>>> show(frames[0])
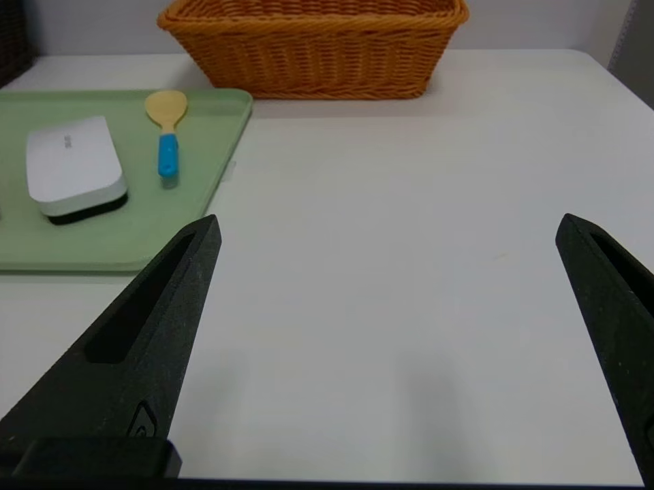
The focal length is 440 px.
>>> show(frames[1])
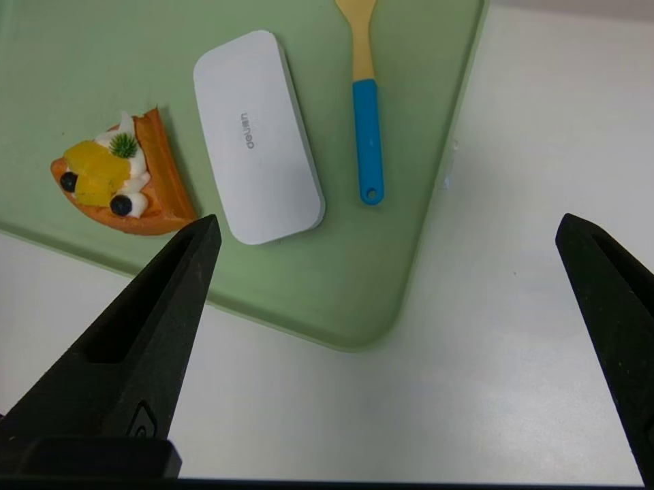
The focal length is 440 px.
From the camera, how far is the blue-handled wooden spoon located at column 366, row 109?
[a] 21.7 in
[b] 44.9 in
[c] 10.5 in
[c] 10.5 in
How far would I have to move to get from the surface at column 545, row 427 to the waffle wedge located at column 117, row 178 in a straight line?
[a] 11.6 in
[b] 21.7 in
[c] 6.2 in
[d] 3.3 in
[a] 11.6 in
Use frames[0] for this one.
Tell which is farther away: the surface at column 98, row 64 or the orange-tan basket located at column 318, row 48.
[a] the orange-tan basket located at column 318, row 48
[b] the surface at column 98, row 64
[b] the surface at column 98, row 64
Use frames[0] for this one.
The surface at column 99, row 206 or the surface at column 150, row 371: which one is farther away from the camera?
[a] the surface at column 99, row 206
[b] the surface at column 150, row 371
[a] the surface at column 99, row 206
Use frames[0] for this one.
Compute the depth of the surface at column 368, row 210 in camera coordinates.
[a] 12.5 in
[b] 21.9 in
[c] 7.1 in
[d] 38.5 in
[a] 12.5 in
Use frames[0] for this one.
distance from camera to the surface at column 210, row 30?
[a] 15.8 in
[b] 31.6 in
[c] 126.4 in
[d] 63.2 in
[a] 15.8 in
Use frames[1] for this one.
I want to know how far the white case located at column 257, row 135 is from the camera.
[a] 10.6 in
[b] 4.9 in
[a] 10.6 in
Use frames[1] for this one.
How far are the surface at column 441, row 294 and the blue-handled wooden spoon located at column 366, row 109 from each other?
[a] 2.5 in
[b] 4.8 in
[b] 4.8 in
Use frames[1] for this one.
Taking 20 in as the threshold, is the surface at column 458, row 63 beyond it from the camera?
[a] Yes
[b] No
[b] No
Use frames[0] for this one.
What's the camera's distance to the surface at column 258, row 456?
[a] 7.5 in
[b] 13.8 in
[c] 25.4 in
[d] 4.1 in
[a] 7.5 in
